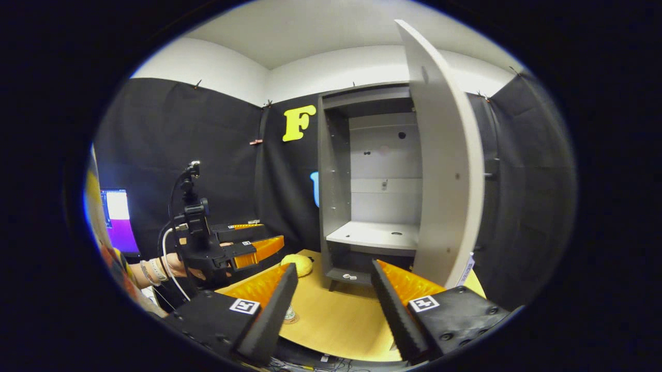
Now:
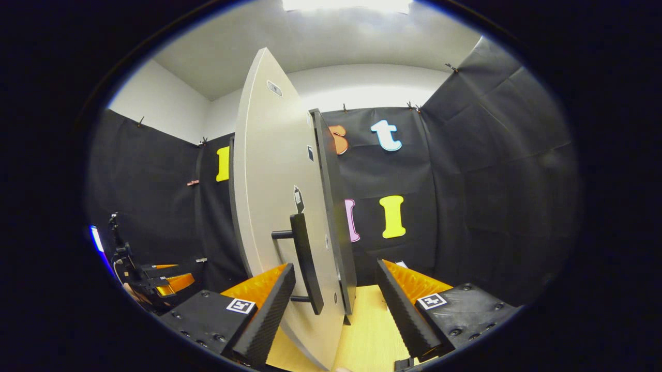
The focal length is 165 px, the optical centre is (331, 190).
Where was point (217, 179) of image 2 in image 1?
[284, 139]
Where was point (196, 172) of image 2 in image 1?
[260, 132]
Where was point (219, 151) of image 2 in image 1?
[287, 112]
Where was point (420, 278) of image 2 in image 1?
on the gripper
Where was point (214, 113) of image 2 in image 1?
[277, 78]
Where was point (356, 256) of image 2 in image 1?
hidden
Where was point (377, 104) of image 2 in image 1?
hidden
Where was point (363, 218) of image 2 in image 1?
hidden
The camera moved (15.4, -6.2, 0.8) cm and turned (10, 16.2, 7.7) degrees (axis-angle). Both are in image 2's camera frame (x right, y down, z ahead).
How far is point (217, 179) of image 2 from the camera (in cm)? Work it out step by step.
Same point in image 1: (284, 139)
Lens distortion: too large to triangulate
Estimated depth ≈ 97.0 cm
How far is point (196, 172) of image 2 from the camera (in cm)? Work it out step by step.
Same point in image 1: (260, 132)
Lens distortion: too large to triangulate
Estimated depth ≈ 98.6 cm
